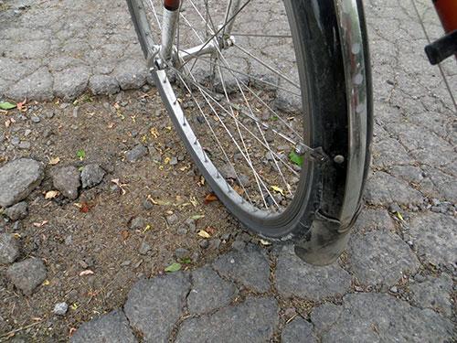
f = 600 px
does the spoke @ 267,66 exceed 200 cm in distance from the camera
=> No.
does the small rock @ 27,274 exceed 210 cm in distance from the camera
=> No.
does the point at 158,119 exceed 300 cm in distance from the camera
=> No.
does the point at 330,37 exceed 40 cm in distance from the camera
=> Yes.
